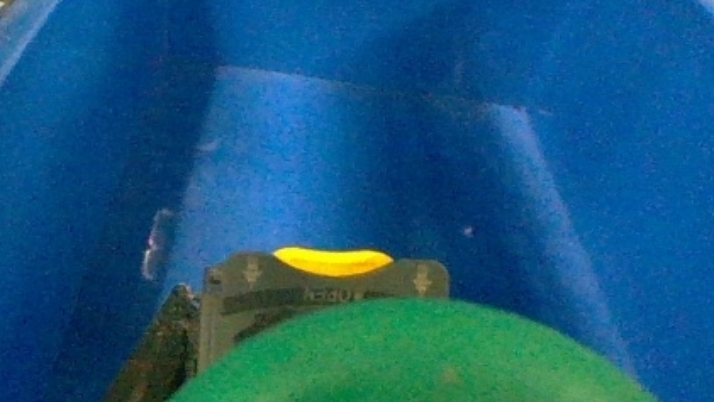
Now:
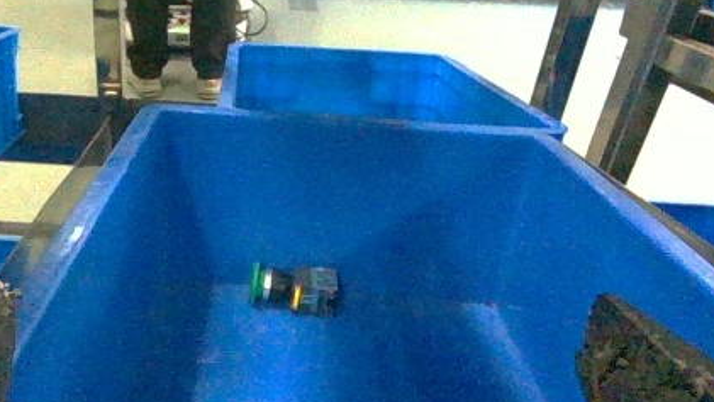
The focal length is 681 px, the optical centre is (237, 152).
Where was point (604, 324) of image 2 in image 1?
on the gripper
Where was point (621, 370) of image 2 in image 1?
on the gripper
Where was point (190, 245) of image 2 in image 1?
[194, 21]
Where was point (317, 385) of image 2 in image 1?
[323, 181]
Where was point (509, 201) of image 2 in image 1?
out of view
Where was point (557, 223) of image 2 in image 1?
[620, 20]
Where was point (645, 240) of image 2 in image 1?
out of view
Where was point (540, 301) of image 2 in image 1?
[580, 107]
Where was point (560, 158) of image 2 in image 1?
out of view
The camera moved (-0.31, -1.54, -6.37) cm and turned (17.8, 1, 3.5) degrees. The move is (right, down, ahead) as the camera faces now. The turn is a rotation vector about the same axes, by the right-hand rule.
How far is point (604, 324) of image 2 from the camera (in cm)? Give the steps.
Match in image 1: it moves with the camera, so can't triangulate
Estimated depth ≈ 9.6 cm
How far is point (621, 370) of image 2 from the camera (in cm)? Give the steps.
Match in image 1: it moves with the camera, so can't triangulate
Estimated depth ≈ 9.0 cm
